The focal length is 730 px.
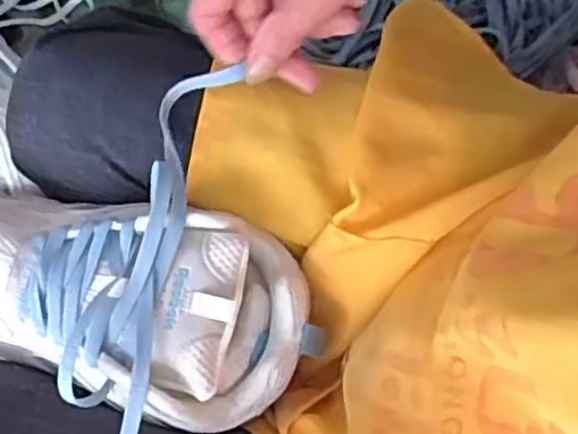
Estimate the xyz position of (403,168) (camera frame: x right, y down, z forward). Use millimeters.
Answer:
(58, -26, 395)

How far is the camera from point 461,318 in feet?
1.00

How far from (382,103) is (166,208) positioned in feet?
0.43

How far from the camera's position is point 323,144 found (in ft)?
1.32

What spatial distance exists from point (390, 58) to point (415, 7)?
6.3 cm

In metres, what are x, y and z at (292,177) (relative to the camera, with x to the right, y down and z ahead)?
(0.001, -0.021, 0.394)

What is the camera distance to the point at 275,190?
39.7cm

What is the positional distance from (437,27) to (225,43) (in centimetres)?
16.0

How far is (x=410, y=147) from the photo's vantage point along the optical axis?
1.317ft

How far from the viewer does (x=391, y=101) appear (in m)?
0.41

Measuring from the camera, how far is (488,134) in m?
0.42

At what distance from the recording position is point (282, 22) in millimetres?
358

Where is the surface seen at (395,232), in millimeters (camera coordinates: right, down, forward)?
(52, 7, 386)

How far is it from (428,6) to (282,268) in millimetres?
199

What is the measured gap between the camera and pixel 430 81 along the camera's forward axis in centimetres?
43.4

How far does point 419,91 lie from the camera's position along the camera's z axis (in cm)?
42.4
